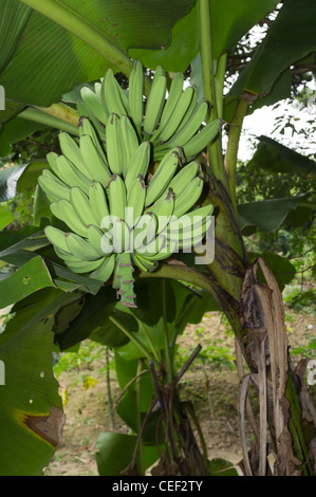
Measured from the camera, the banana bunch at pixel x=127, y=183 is 129.9cm away.
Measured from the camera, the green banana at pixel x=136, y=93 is 137.0cm away.
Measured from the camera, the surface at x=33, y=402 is 147.5cm away.
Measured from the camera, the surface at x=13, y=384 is 149.2cm away.
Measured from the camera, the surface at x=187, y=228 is 131.9cm away.
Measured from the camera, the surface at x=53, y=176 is 139.0cm away.
